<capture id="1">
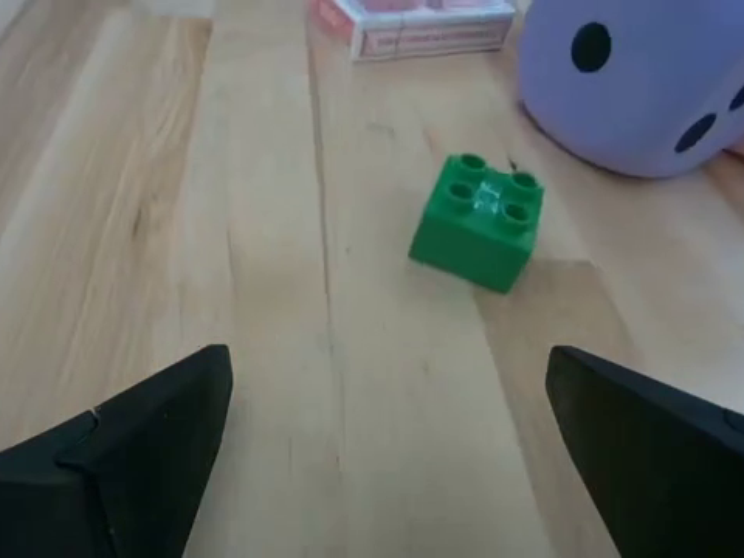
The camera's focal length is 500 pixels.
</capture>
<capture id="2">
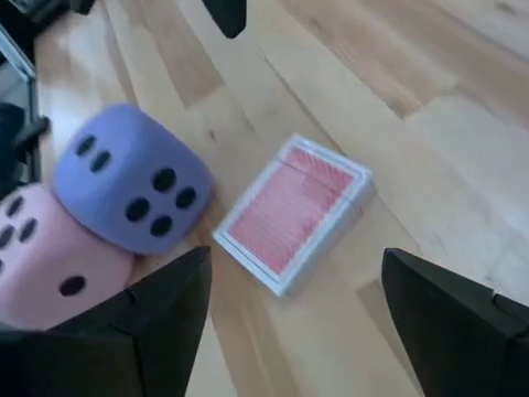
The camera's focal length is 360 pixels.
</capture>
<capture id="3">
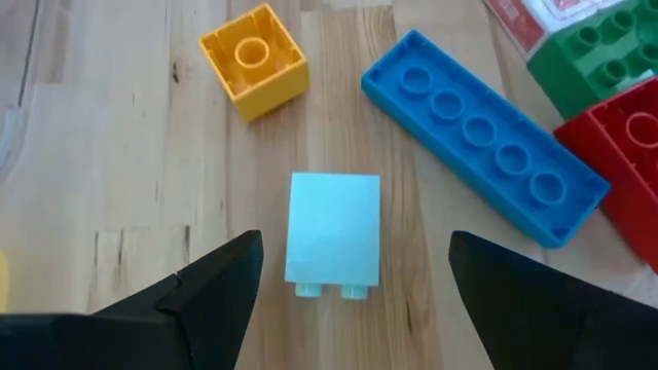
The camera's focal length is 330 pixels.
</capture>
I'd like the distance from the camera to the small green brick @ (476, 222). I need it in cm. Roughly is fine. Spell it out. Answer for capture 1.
fourteen centimetres
